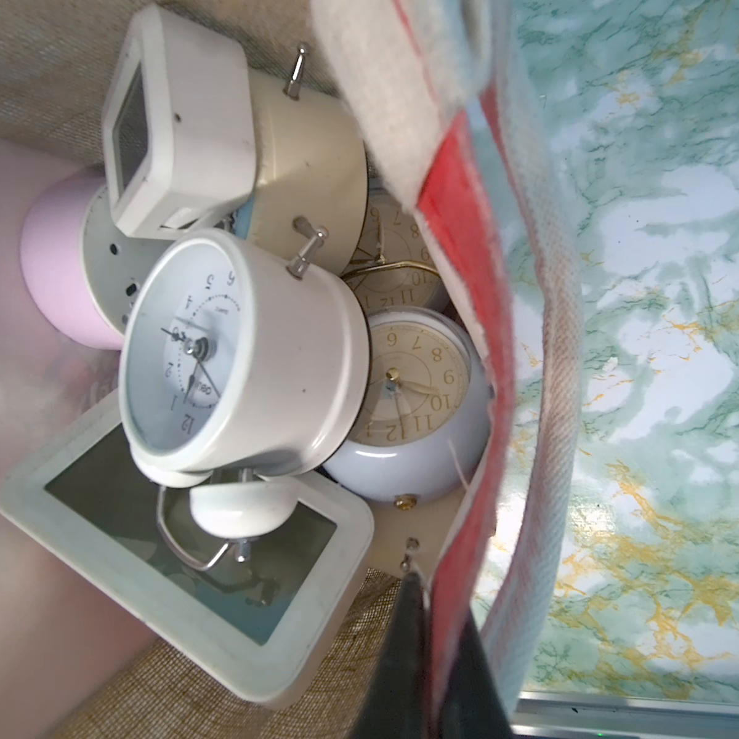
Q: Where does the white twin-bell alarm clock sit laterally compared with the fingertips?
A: Left by 0.050 metres
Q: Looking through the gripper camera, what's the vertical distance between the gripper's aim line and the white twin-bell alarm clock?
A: Up by 0.034 metres
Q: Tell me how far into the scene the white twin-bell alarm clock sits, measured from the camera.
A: 0.124 metres
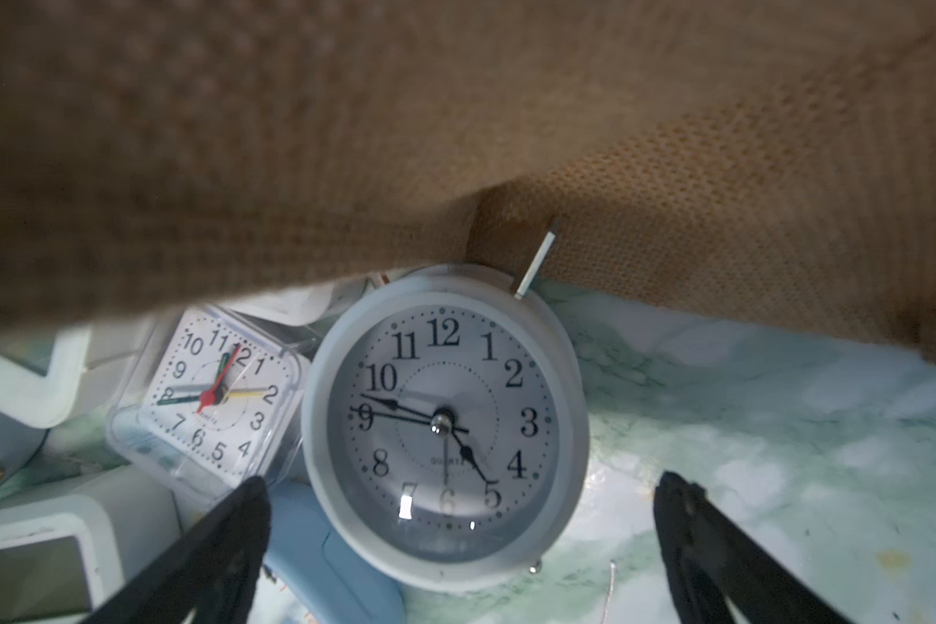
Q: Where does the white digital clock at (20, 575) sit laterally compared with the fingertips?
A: Left by 0.163 metres
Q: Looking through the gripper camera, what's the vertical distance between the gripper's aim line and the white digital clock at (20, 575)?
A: Down by 0.073 metres
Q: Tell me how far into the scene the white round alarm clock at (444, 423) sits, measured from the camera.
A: 0.113 metres
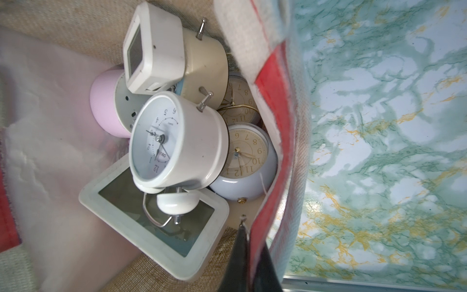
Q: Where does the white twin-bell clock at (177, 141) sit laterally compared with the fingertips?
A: Left by 0.047 metres
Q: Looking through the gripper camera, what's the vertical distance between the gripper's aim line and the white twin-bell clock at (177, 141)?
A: Up by 0.035 metres
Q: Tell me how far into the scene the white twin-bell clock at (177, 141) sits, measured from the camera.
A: 0.121 metres
